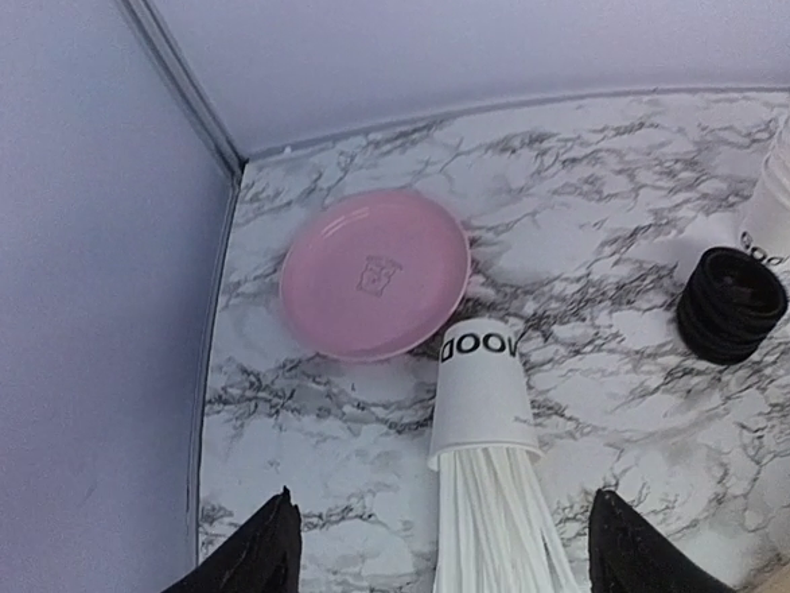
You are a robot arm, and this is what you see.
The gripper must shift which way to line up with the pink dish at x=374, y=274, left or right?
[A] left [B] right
A
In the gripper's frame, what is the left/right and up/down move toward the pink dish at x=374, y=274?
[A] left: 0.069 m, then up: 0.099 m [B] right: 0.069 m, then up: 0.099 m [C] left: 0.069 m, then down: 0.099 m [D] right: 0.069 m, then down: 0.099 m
C
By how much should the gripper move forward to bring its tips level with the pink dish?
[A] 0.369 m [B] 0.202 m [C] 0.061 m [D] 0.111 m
A
